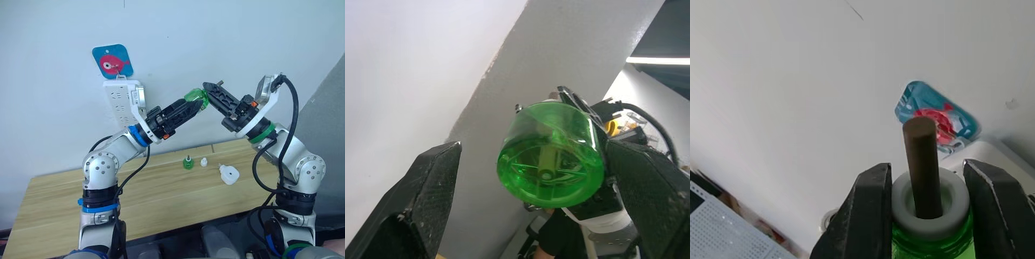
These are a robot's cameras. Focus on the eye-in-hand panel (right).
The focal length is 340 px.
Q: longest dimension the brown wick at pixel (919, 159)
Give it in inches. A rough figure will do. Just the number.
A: 1
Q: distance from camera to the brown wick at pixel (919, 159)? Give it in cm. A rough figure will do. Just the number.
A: 8
